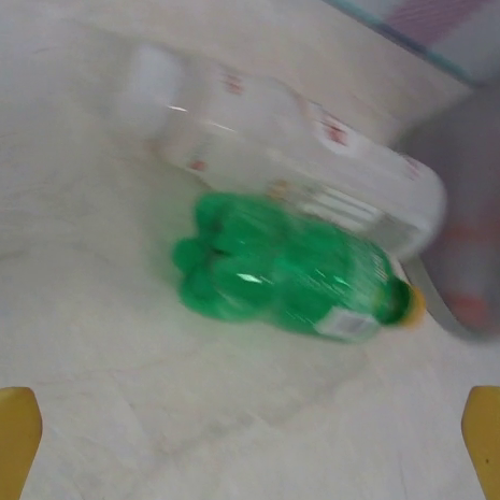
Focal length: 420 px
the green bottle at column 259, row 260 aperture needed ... 6 cm
